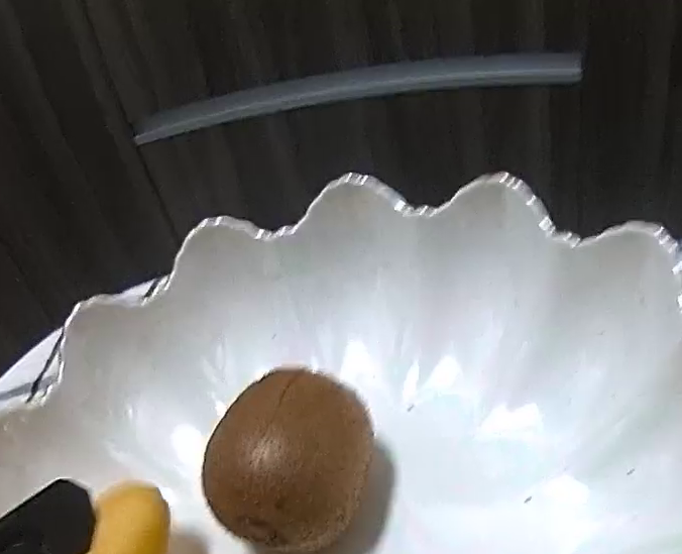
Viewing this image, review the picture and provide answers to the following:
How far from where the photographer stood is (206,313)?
0.864 ft

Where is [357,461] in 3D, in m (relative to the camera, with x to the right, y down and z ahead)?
(0.004, 0.057, 0.190)

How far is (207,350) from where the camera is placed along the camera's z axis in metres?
0.262

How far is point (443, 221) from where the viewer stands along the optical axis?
241 millimetres

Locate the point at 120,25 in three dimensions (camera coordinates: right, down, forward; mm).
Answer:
(-306, -340, 741)

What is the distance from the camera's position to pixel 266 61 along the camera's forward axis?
29.35 inches

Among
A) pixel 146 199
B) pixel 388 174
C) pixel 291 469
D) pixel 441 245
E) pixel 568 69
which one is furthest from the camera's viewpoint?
pixel 146 199

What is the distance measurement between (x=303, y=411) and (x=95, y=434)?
10.7 cm

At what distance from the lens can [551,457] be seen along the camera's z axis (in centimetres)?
19.9

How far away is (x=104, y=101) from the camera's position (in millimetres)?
817

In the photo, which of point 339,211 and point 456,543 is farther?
point 339,211

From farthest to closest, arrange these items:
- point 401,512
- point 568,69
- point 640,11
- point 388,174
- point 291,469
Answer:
point 388,174, point 568,69, point 640,11, point 401,512, point 291,469

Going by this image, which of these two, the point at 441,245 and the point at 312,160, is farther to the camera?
the point at 312,160

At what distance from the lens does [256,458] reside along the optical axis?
0.181 m

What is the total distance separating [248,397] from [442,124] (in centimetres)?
60.6

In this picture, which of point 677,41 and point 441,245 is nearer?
point 441,245

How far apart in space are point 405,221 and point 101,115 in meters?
0.731

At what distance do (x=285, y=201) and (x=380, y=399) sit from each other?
65.3 centimetres

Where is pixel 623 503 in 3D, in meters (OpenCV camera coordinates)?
(0.089, 0.070, 0.172)

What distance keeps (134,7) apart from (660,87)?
0.640 m

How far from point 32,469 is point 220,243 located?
0.389ft

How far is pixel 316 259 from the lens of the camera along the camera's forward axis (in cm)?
26.1

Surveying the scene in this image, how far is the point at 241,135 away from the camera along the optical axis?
81.5cm
